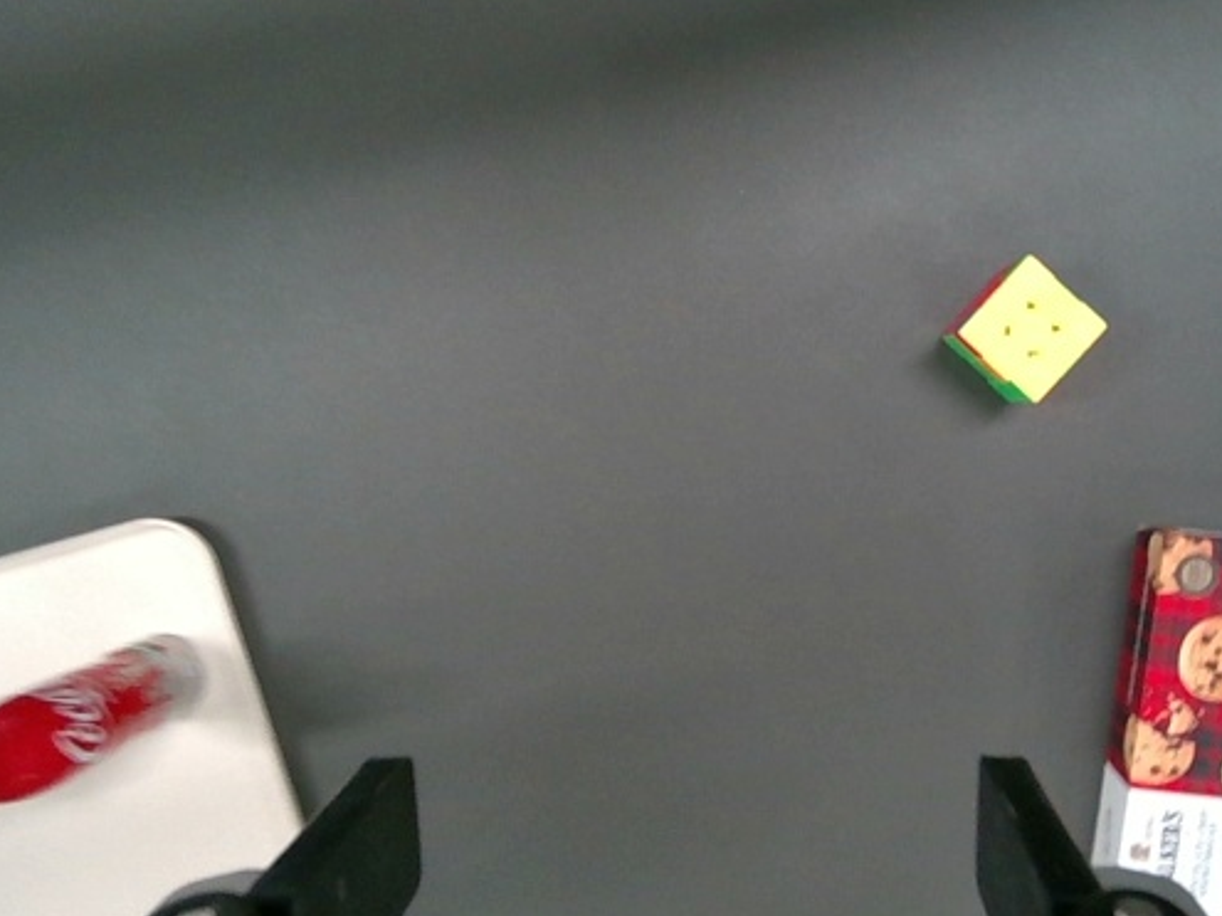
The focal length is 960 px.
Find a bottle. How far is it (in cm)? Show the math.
Pixel: (58, 729)
Endpoints: (47, 685), (88, 767)
Size in pixels = √((88 - 47)² + (767 - 685)²) = 92 px
Physical size ≈ 4.7 cm
Depth = focal length × physical size / size in pixels = 960 × 4.7 / 92 = 49.0 cm
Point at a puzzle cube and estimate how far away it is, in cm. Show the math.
Pixel: (1028, 329)
Endpoints: (983, 293), (1067, 371)
Size in pixels = √((1067 - 983)² + (371 - 293)²) = 115 px
Physical size ≈ 6.0 cm
Depth = focal length × physical size / size in pixels = 960 × 6.0 / 115 = 50.1 cm
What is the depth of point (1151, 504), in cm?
56.1
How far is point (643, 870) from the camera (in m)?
0.583
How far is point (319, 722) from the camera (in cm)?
57.9
